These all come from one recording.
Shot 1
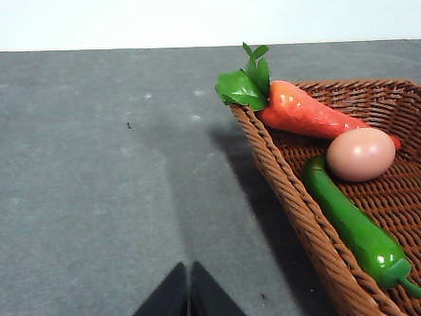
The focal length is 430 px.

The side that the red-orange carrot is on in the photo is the right.
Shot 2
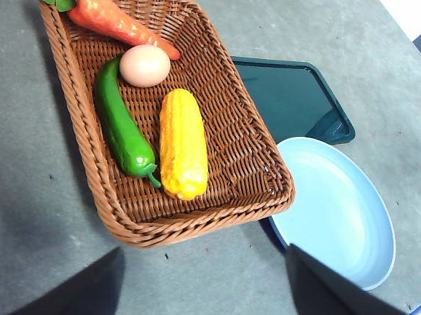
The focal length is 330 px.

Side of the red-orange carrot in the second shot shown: left.
